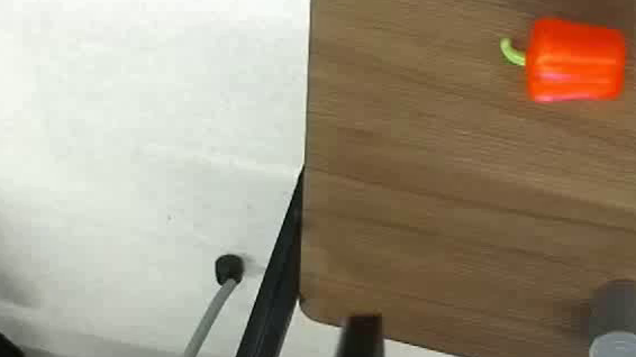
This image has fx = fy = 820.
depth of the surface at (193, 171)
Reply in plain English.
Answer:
The surface at (193, 171) sits 1.79 m from the camera.
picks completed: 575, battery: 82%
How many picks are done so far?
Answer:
575 picks
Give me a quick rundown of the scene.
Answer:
A wood-grain tabletop fills the right side, with a red-orange pepper with a green stem near the top right and a grey cylindrical object partly cut off at the lower right. To the left of the table is a pale floor with a grey cable ending in a dark plug-like piece, next to a black bar by the table edge. A dark blurry shape pokes in at the bottom edge.
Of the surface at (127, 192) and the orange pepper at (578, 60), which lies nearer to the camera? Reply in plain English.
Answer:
Of the surface at (127, 192) and the orange pepper at (578, 60), nearest the camera position is the orange pepper at (578, 60).
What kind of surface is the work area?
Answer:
It's a brown wood-grain tabletop with a rounded corner.
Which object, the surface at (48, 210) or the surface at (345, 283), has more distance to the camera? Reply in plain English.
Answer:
Between the surface at (345, 283) and the surface at (48, 210), the one that lies farther from the camera is the surface at (48, 210).
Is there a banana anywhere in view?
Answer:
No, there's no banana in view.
